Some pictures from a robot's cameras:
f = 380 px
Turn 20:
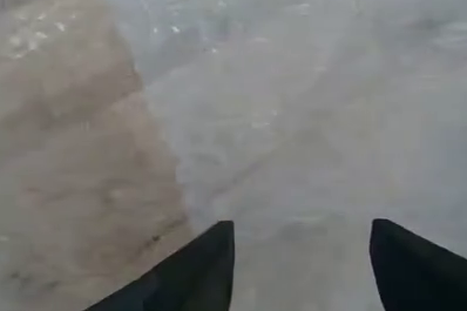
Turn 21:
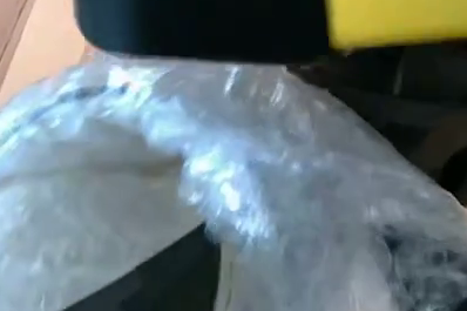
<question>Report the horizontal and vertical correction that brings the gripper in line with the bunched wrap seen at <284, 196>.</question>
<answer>0.7cm to the left; 1.9cm up</answer>
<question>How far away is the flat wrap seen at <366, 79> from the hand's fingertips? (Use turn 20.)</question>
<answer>8.2cm</answer>
